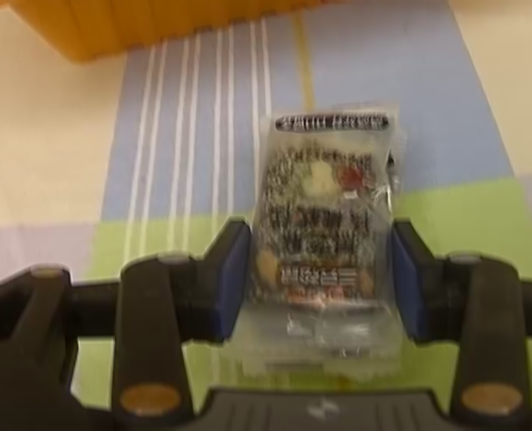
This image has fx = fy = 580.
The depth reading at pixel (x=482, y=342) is 76mm.
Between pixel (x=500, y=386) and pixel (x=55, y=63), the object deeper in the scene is pixel (x=55, y=63).
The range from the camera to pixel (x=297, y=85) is 229mm.
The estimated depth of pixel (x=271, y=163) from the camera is 167mm.
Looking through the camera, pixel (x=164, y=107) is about 226mm away.
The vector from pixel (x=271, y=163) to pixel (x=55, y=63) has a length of 132mm.
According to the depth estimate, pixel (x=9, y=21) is 259mm from the camera.
